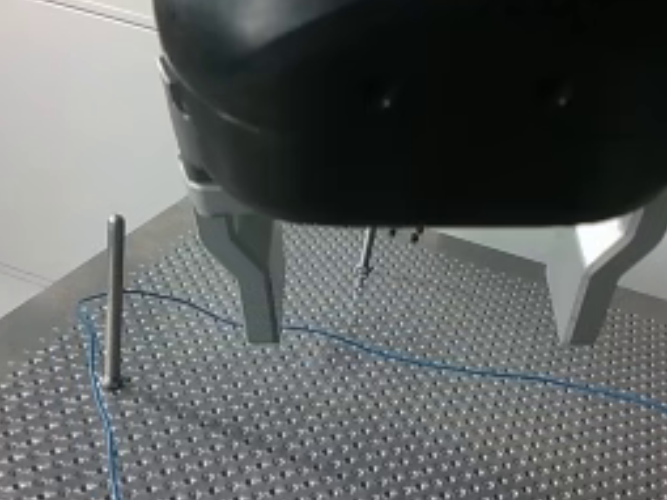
Next, the distance between the perforated metal tabletop at (388, 485) and the slim upright steel post at (113, 299). Give it in meters. Answer: Roughly 0.26 m in a straight line.
So how far is the surface at (244, 422) from the surface at (132, 61)? Give it in meters. Answer: My estimate is 1.14 m.
Is the perforated metal tabletop at (388, 485) less than 0.3 m from the camera? Answer: no
Range to the slim upright steel post at (113, 299)? Give it in meters. Answer: Around 0.63 m.
Estimate the real-world distance between the surface at (6, 124) and the surface at (35, 1). Give it in meters. Answer: Somewhere around 0.30 m.
